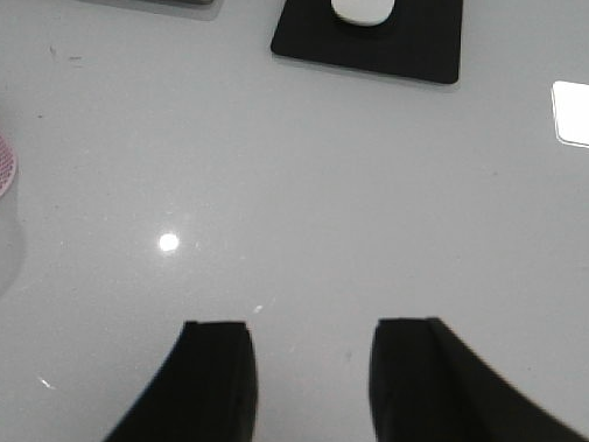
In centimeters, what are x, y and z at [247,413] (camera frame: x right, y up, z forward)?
(-0.8, -3.2, 9.8)

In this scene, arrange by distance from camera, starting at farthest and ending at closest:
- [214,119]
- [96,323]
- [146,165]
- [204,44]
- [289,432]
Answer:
[204,44], [214,119], [146,165], [96,323], [289,432]

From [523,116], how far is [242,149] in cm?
23.2

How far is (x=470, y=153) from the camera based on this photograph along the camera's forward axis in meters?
0.443

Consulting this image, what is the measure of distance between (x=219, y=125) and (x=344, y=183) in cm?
10.9

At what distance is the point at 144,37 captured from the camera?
1.633 ft

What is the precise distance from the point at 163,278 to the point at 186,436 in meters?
0.299

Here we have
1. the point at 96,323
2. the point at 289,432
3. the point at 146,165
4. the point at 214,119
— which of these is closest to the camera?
the point at 289,432

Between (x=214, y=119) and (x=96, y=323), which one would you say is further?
(x=214, y=119)

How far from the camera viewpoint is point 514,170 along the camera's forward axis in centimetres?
43.5

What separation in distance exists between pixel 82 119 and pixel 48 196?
74 millimetres

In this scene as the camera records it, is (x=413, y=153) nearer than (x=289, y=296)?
No

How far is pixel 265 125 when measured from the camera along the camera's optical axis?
0.448 m

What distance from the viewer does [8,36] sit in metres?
0.487

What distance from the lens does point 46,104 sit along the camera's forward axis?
17.56 inches

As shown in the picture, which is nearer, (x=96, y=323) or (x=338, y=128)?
(x=96, y=323)

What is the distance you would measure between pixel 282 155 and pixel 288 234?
7.1 centimetres

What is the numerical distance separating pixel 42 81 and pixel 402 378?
44.6 centimetres

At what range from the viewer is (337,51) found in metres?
0.499

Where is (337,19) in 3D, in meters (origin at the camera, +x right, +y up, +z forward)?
(0.040, 0.185, 0.525)

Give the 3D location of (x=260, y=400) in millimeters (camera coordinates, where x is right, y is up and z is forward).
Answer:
(-19, -100, 324)

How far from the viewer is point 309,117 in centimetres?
45.5

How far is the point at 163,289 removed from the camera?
0.362 metres
